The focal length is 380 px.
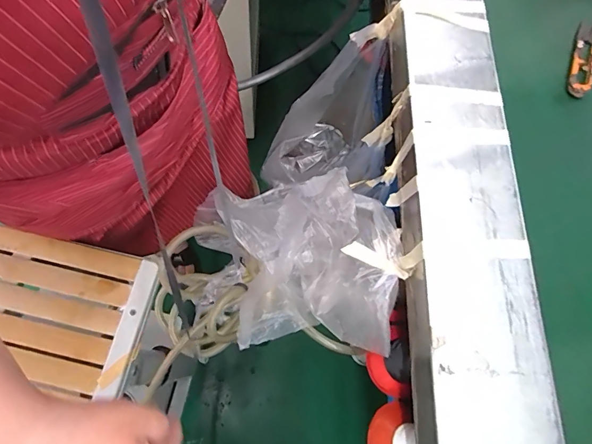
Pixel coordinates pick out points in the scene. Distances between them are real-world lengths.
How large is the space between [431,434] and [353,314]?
0.13m

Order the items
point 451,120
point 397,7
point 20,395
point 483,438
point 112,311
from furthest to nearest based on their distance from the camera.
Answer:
point 112,311 → point 397,7 → point 451,120 → point 483,438 → point 20,395

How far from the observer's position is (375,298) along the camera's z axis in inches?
13.45

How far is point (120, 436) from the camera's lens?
263 millimetres

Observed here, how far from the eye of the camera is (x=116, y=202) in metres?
0.46

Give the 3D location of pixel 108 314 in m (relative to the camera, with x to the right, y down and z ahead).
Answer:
(-0.235, 0.116, 0.461)

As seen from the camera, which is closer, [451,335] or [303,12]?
[451,335]

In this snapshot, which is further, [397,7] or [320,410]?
[320,410]

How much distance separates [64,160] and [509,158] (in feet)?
1.28

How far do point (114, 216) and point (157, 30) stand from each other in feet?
1.02

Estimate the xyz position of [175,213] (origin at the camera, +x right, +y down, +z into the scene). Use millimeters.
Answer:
(-203, -14, 622)

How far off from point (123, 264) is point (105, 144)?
0.682ft

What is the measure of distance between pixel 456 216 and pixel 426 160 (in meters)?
0.06

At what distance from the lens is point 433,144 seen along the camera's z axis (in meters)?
0.35

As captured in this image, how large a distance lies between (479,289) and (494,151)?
131mm

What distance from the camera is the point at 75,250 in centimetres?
48.4

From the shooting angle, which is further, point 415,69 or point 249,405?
point 249,405

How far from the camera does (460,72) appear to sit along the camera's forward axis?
1.255 ft

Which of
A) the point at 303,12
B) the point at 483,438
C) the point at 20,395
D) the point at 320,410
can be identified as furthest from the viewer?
the point at 303,12

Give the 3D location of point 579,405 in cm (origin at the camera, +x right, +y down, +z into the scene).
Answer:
(24.9, 16.2, 35.2)

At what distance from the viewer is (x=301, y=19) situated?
4.185ft

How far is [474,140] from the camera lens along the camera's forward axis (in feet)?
1.18

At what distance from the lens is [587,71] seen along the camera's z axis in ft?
1.41
